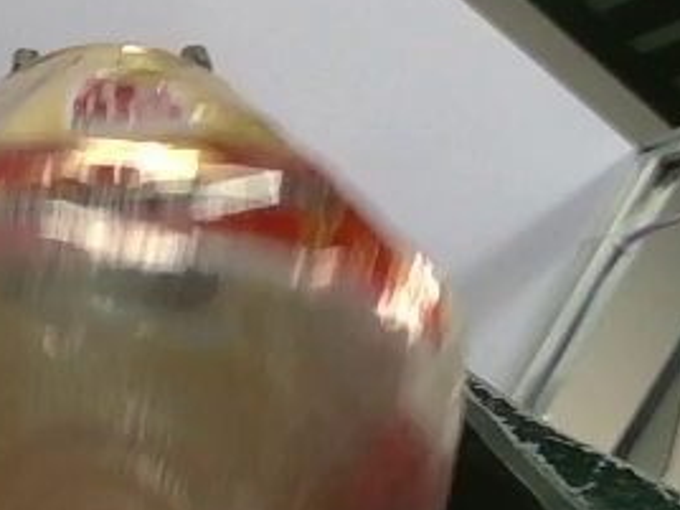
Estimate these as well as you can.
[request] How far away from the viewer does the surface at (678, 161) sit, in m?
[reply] 1.070 meters.
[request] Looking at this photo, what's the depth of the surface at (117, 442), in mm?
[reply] 81 millimeters.
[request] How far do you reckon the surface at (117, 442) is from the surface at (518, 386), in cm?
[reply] 89.5 centimeters.
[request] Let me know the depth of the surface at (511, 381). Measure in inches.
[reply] 37.6 inches.
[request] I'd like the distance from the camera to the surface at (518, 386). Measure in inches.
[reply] 37.7 inches.
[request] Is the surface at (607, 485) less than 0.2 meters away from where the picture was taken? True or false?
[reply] True.
